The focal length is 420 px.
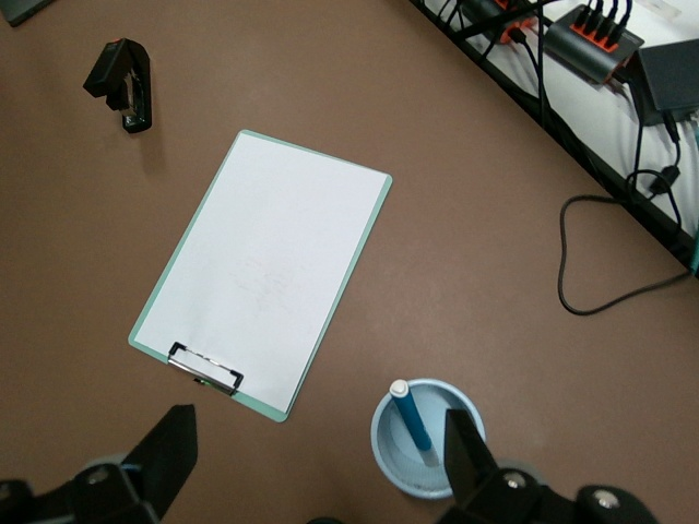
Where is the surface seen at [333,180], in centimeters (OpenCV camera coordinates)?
(-2.3, -10.3, 52.1)

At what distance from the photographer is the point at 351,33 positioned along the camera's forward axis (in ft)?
1.92

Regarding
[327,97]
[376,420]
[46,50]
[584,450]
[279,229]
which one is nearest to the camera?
[376,420]

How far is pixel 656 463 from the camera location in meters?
0.38

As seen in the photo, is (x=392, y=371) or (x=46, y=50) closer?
(x=392, y=371)

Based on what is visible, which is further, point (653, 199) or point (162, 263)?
point (162, 263)

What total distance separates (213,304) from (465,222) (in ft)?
1.01

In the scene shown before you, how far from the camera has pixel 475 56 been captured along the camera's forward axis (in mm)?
548

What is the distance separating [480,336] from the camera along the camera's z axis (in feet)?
1.44

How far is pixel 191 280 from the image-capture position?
515mm

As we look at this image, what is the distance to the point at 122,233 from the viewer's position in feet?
1.82

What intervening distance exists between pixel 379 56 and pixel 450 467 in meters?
0.55

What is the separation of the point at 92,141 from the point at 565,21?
65.4 cm

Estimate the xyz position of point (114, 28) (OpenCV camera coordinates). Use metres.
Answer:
(-0.380, -0.376, 0.669)

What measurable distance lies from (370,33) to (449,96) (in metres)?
0.15

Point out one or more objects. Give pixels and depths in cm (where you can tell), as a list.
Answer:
- light-blue mesh cup [384,448]
- blue marker [416,420]: 35.4 cm

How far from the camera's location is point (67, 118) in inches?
24.85

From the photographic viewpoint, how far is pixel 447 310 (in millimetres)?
454
